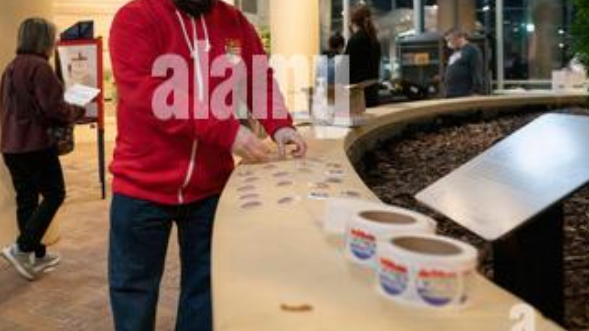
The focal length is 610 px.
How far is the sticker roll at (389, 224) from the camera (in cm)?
114.8
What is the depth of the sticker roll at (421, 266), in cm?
95.3
